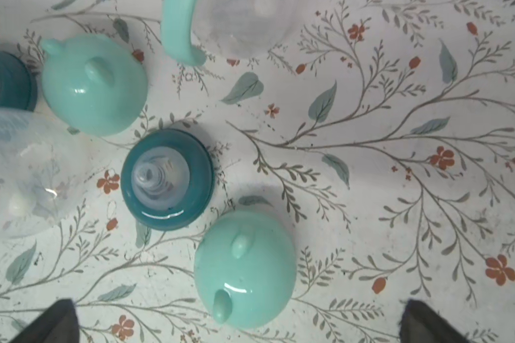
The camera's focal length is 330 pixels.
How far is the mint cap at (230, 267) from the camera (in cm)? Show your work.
True size ≈ 6.2 cm
Edge pixels: (193, 267), (297, 267)
Apparent size = 297 − 193 = 104 px
Depth = focal length × true size ÷ apparent size = 330 × 6.2 ÷ 104 = 19.7 cm
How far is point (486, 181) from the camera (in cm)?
23.6
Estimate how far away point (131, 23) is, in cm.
27.5
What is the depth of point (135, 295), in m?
0.238
